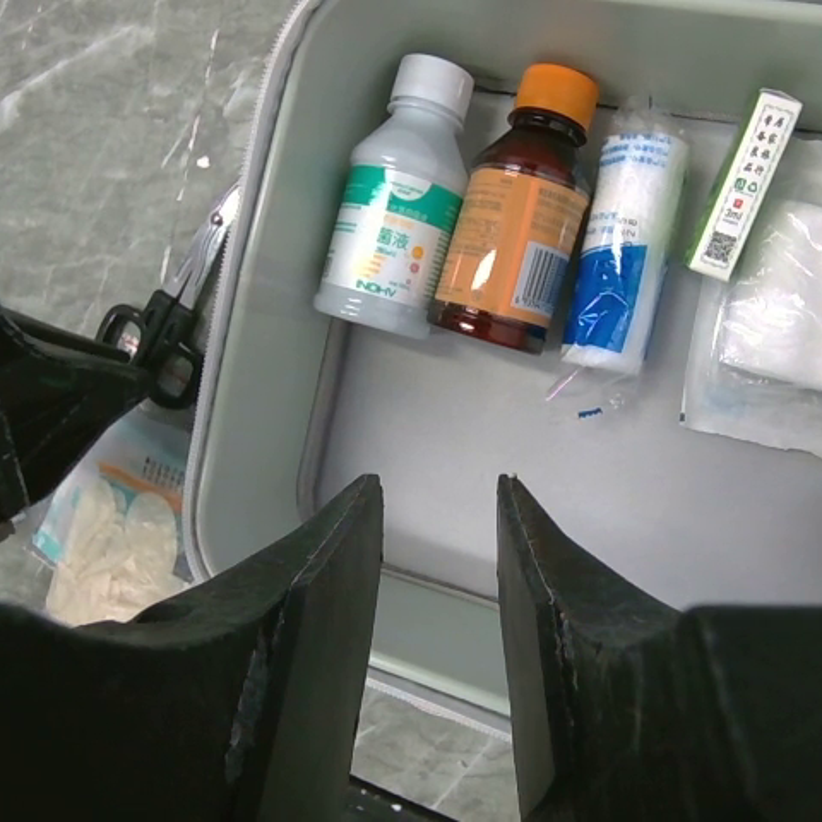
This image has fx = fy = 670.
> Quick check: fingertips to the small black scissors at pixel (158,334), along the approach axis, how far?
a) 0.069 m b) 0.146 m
b) 0.146 m
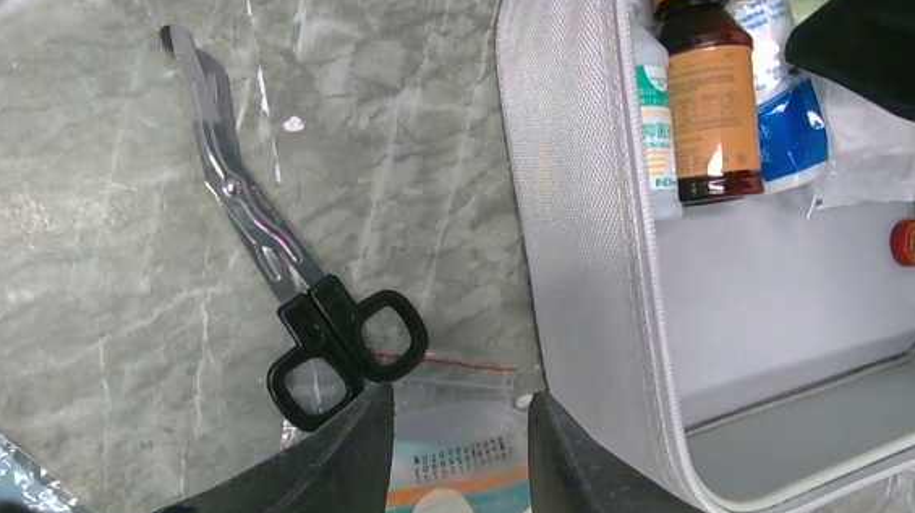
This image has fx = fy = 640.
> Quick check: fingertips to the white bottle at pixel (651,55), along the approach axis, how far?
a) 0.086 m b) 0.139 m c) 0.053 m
b) 0.139 m
